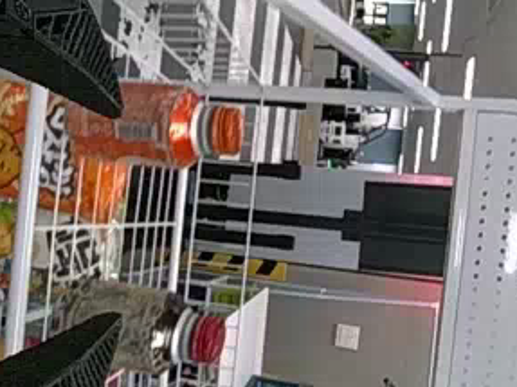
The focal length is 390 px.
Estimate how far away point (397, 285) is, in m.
2.057
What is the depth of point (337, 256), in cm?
216.6
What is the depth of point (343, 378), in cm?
208.0
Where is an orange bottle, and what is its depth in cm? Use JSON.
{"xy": [172, 130], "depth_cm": 27.8}
